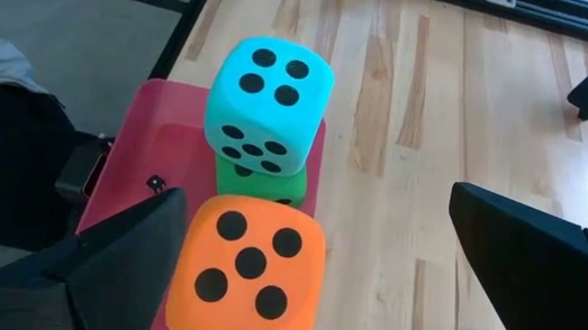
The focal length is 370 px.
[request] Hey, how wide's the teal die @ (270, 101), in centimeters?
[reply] About 7.7 cm.
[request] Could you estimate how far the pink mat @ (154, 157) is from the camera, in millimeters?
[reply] About 383 mm.
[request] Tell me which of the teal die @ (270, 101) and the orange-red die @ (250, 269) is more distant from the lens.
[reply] The teal die.
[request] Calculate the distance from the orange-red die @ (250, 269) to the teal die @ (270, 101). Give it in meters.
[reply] About 0.110 m.
